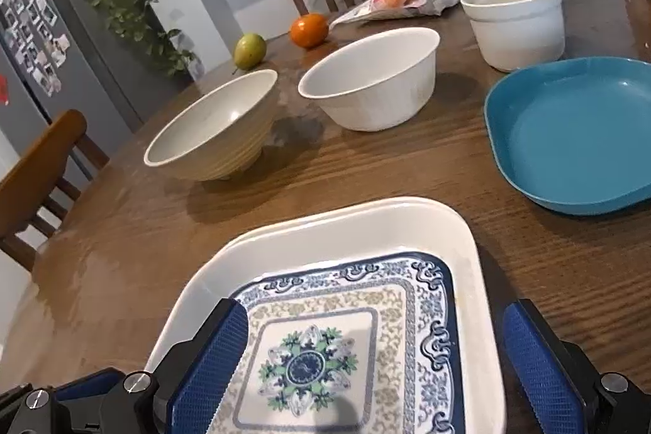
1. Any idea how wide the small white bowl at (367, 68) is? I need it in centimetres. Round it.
9
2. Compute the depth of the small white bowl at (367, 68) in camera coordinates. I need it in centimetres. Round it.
33
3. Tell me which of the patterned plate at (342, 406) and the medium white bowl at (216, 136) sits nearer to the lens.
patterned plate
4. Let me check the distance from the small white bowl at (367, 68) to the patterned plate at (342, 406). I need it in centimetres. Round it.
28
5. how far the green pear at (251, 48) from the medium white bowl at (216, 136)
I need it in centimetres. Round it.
41
